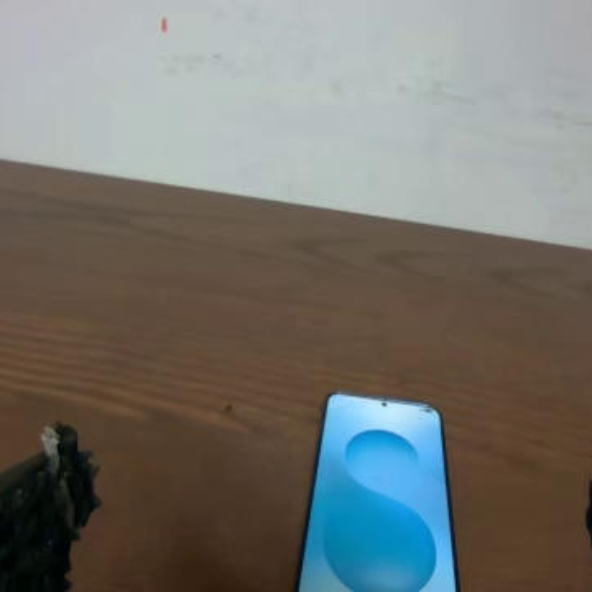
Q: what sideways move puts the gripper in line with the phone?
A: Right 0.7 in.
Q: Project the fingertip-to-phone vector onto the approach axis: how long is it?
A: 4.5 in.
